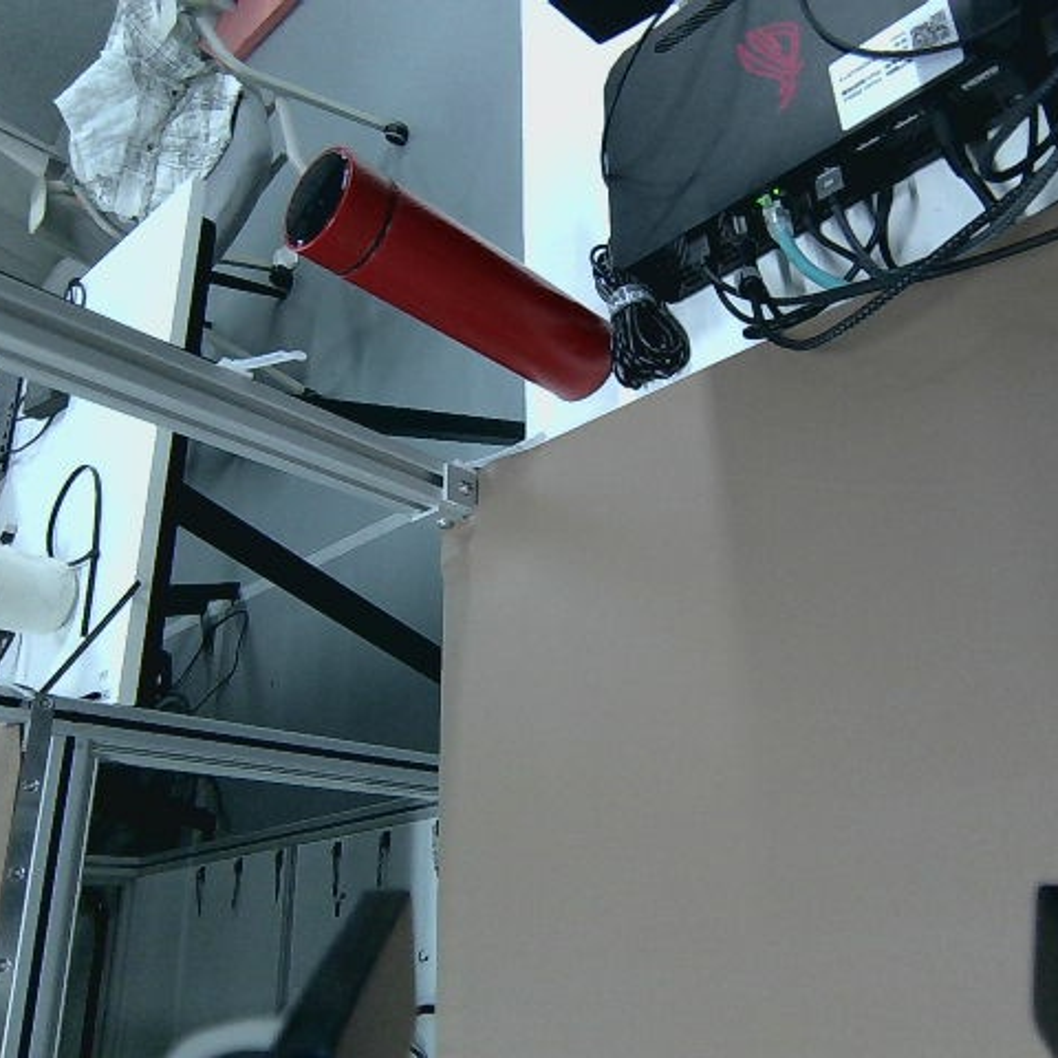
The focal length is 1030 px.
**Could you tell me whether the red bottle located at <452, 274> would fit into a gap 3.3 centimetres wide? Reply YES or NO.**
NO

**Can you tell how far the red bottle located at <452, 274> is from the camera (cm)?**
59.2 centimetres

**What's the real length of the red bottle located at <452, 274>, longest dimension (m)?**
0.217 metres

